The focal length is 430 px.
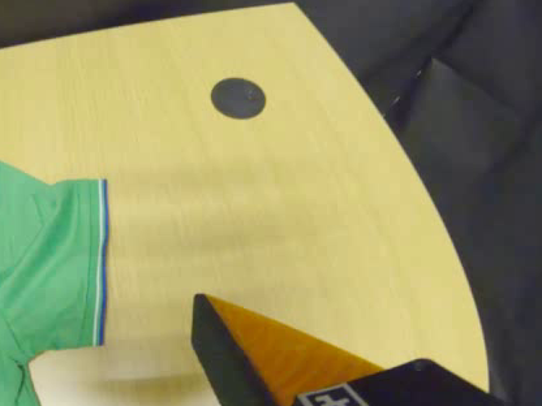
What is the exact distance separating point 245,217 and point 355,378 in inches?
9.66

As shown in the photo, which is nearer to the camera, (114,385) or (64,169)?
(114,385)

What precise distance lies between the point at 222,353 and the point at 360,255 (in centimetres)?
23.8

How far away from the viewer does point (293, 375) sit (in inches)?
4.14

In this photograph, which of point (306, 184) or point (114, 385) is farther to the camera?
point (306, 184)

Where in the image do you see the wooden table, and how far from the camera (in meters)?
(285, 215), 0.348 meters

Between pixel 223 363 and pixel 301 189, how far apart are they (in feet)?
0.835

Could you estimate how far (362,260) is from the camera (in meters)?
0.343

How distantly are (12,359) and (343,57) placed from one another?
0.607 m

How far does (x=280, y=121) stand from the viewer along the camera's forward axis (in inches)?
15.54

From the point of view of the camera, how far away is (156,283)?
0.299 metres

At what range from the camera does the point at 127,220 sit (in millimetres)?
316

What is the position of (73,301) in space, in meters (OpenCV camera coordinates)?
(-0.134, 0.086, 0.276)

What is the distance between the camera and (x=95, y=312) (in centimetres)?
27.6

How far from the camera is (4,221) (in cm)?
28.8

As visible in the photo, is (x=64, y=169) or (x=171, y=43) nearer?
(x=64, y=169)

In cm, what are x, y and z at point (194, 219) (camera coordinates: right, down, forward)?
(-5.9, 1.4, 33.0)

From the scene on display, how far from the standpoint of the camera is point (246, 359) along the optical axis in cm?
11.3
